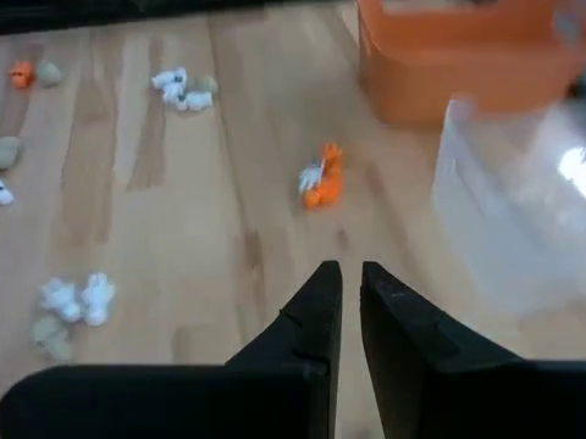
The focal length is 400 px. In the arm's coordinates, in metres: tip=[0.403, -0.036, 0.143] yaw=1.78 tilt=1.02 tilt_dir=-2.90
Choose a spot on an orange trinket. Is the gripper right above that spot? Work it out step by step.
Orange trinket: at (327, 185)
Spot straight below the gripper: (350, 409)
Error right in the image ≈ -0.012 m
Error up in the image ≈ 0.164 m
Image right, in the arm's axes = (cos(yaw), sin(yaw)) = (cos(1.78), sin(1.78)) = (-0.208, 0.978)
Image up, in the arm's axes = (-sin(yaw), cos(yaw)) = (-0.978, -0.208)
Move = error right × image right + error up × image up = -0.012 × (-0.208, 0.978) + 0.164 × (-0.978, -0.208) = (-0.158, -0.046) m
Goal = tip + move = (0.403, -0.036) + (-0.158, -0.046) = (0.245, -0.082) m
Distance to move = √((-0.158)² + (-0.046)²) = 0.165 m
Lined up (within 0.02 m)? 0.165 ≥ 0.02, so no
